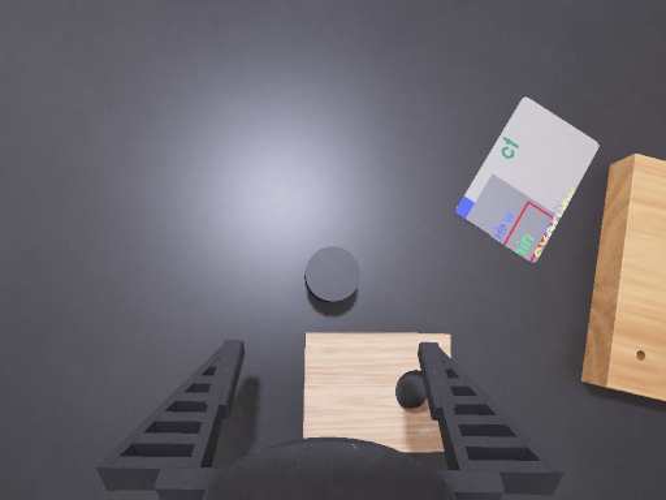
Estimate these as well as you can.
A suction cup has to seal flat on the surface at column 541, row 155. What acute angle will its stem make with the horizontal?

90°

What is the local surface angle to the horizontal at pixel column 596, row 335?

90°

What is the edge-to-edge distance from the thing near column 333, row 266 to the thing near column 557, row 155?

6.7cm

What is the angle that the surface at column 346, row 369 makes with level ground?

0°

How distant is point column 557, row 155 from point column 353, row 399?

18.2cm

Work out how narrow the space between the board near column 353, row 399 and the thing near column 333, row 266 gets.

1.6cm

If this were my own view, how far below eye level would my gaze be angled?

81°

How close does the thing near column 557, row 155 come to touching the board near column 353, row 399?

6.1cm

